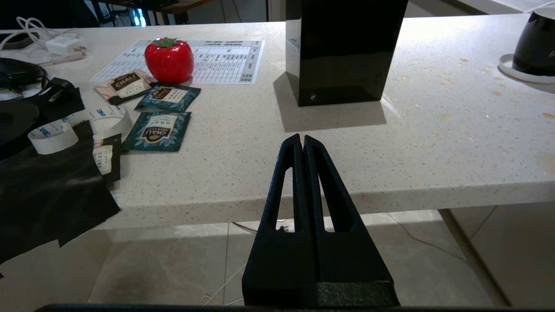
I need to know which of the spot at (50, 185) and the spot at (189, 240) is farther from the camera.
the spot at (189, 240)
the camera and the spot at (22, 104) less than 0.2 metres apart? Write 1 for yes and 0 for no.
0
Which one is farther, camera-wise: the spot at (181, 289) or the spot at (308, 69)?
the spot at (181, 289)
